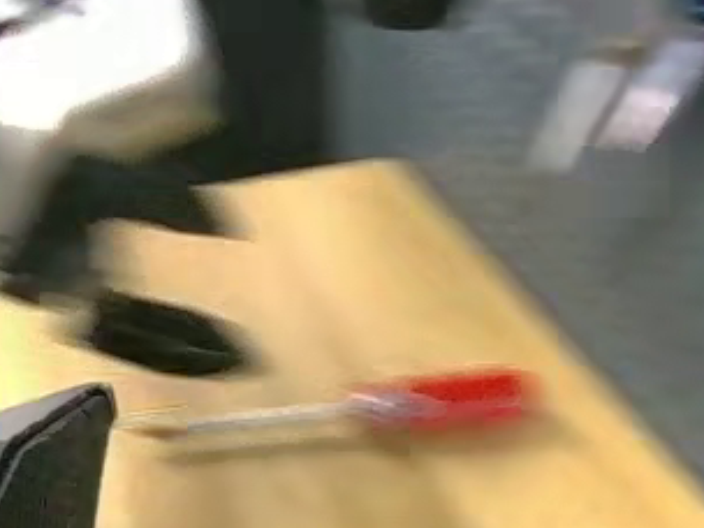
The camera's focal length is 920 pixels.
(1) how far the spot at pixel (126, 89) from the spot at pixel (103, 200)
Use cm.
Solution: 4.7 cm
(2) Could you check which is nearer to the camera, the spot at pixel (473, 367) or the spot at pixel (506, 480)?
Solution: the spot at pixel (506, 480)
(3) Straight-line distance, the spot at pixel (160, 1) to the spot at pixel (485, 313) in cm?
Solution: 26.7 cm
